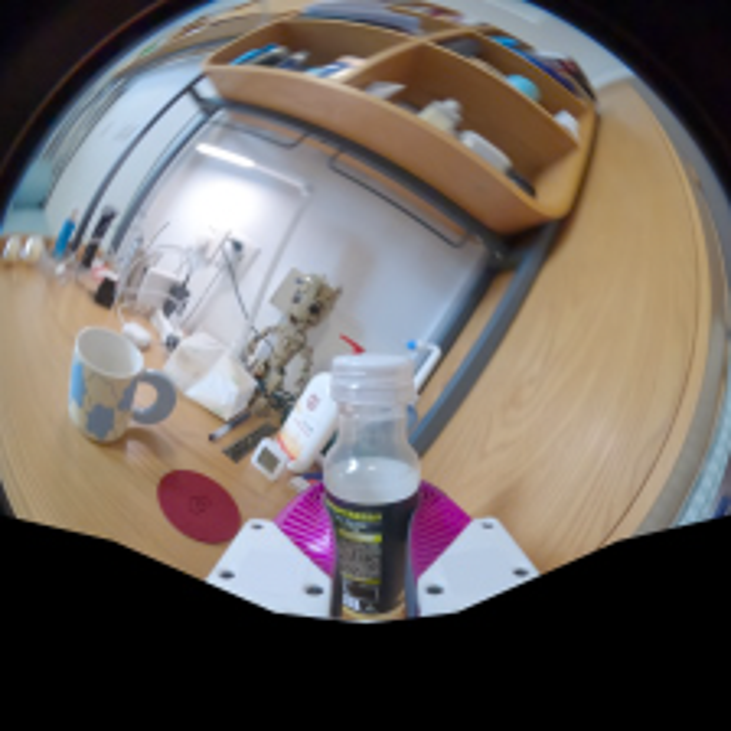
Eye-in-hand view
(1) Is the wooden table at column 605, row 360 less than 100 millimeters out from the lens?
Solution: No.
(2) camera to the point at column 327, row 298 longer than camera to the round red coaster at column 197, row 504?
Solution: Yes.
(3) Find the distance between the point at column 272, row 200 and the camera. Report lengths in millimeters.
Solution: The point at column 272, row 200 sits about 539 millimeters away.
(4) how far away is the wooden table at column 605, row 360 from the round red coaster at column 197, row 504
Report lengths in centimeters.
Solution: Close to 41.3 centimeters.
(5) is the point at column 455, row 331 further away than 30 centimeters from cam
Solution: Yes.
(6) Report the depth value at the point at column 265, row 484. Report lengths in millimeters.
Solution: Looks like 312 millimeters.
